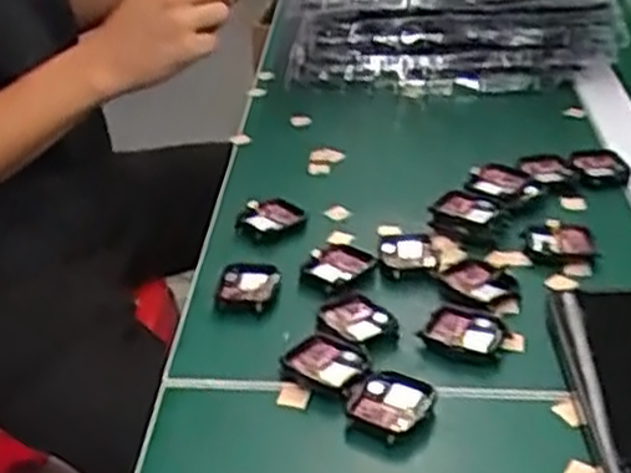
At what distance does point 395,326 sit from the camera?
547 mm

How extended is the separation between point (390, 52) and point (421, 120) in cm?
7.6

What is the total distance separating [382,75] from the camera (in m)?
0.89

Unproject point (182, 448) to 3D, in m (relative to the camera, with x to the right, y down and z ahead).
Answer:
(-0.069, 0.109, 0.476)

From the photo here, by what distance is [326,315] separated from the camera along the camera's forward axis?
1.825 ft

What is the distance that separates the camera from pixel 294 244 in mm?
634

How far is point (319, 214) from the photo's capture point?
0.68 m

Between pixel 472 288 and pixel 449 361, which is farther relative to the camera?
pixel 472 288

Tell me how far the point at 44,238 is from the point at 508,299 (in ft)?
1.50

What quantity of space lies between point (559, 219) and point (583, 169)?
0.283 ft

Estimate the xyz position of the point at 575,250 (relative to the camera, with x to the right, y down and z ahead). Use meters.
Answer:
(0.169, 0.009, 0.620)

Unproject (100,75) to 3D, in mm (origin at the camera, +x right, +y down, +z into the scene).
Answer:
(-183, -137, 781)

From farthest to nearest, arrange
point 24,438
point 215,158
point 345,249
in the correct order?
point 215,158 > point 24,438 > point 345,249

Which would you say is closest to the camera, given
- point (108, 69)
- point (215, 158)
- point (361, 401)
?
point (361, 401)

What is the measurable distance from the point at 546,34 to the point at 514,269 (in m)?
0.34

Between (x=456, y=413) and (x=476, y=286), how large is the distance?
10.9cm

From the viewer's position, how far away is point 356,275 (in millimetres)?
597

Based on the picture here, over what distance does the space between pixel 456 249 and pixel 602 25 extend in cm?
34.3

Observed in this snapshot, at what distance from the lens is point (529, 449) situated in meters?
0.47

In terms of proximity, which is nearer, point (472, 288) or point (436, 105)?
point (472, 288)

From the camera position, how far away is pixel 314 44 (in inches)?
35.10

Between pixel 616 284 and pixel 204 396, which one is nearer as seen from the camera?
pixel 204 396

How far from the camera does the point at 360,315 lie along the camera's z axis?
1.823 feet
